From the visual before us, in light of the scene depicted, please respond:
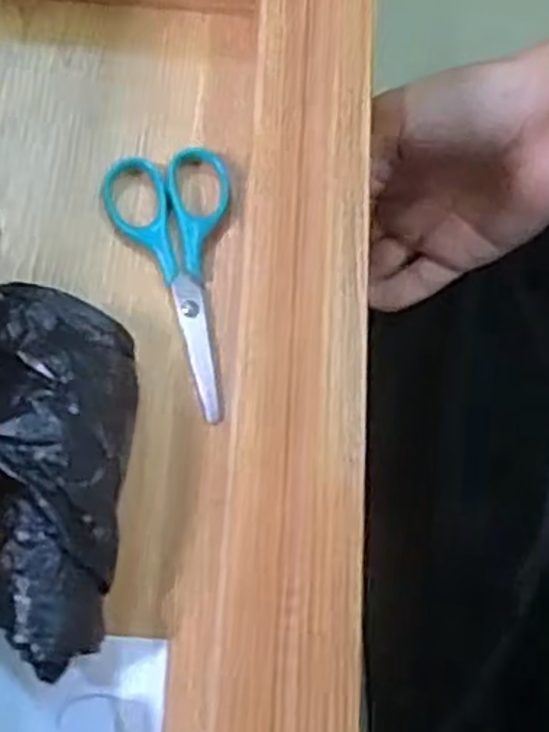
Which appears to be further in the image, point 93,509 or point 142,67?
point 142,67

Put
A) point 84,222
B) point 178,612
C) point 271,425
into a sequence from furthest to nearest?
point 84,222 > point 178,612 > point 271,425

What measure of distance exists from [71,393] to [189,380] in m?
0.054

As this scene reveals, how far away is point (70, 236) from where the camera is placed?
13.75 inches

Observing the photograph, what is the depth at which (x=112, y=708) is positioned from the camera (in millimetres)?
305

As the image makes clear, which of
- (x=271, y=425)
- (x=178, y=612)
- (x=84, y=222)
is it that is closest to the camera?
(x=271, y=425)

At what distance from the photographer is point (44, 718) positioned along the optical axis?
30.1cm

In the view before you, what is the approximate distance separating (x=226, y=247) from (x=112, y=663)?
16.0cm

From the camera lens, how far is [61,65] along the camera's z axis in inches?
14.53

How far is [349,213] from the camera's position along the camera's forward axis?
0.264 metres

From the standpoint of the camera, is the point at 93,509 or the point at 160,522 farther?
the point at 160,522

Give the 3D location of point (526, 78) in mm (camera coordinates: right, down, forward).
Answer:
(92, -106, 322)

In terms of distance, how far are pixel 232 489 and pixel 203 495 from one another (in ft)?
0.170

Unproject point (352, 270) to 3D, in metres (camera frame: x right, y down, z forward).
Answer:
(0.023, -0.029, 0.260)

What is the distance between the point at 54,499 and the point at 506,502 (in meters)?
0.162

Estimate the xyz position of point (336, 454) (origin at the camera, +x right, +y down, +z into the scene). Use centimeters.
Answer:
(1.7, 2.4, 25.1)

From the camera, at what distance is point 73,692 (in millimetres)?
304

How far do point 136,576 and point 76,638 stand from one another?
3.9cm

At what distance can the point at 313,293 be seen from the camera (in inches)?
10.70

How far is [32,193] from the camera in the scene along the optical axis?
350mm

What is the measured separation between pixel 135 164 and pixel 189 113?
0.038m

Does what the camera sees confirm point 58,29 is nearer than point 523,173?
No

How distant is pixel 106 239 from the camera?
1.144 feet
